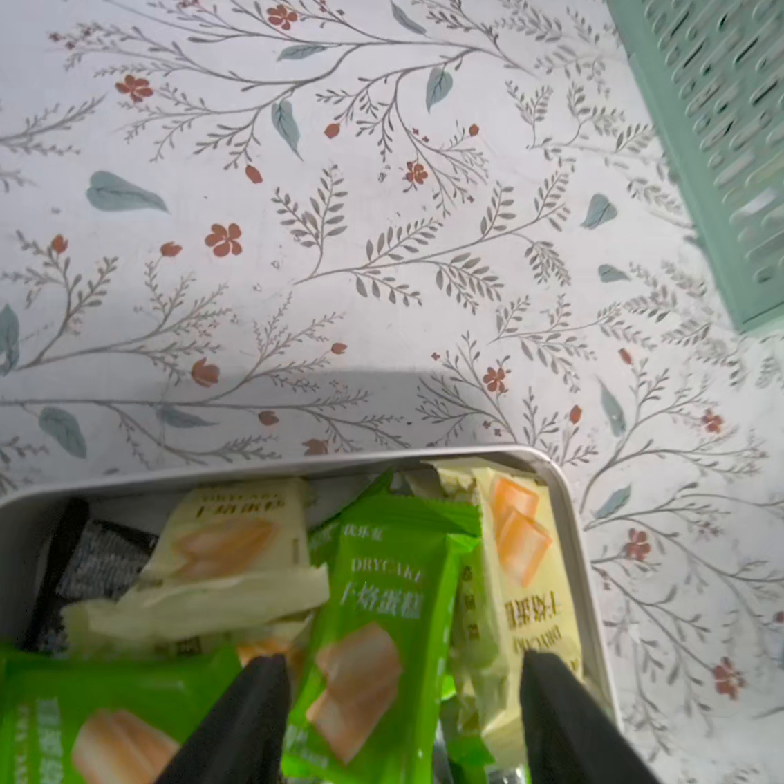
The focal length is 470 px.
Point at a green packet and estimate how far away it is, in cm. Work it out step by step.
Pixel: (364, 715)
Endpoints: (311, 646), (444, 669)
Span in pixels = √((444 - 311)² + (669 - 646)²) = 135 px
Physical span ≈ 3.9 cm
Depth = focal length × physical span / span in pixels = 470 × 3.9 / 135 = 13.6 cm
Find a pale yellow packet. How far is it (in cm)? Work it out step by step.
Pixel: (234, 528)
Endpoints: (158, 540), (305, 520)
Span in pixels = √((305 - 158)² + (540 - 520)²) = 148 px
Physical span ≈ 4.5 cm
Depth = focal length × physical span / span in pixels = 470 × 4.5 / 148 = 14.3 cm
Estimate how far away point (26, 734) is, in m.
0.12
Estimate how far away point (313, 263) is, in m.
0.22
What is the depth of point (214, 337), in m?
0.20
